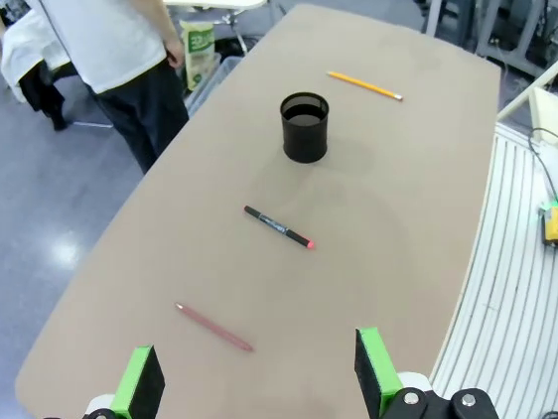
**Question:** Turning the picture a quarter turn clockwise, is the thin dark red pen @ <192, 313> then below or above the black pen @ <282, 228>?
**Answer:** above

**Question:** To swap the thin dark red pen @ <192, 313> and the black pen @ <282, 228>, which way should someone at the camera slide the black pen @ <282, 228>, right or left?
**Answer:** left

